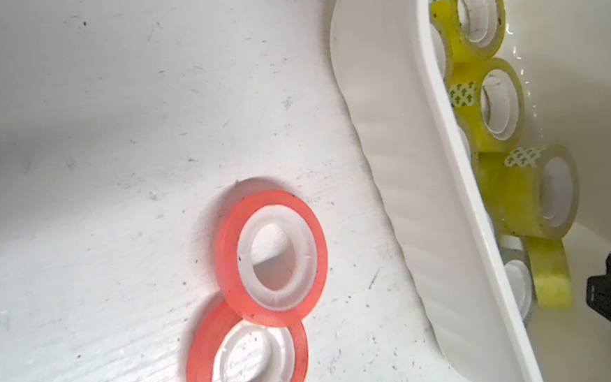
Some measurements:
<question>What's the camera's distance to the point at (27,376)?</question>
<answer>0.152 m.</answer>
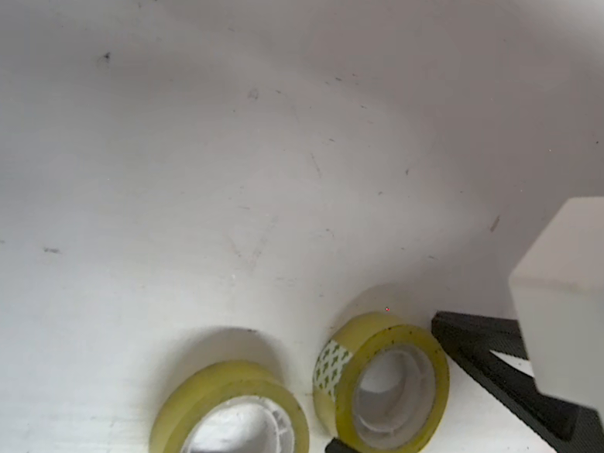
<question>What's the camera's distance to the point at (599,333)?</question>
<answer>0.082 m.</answer>
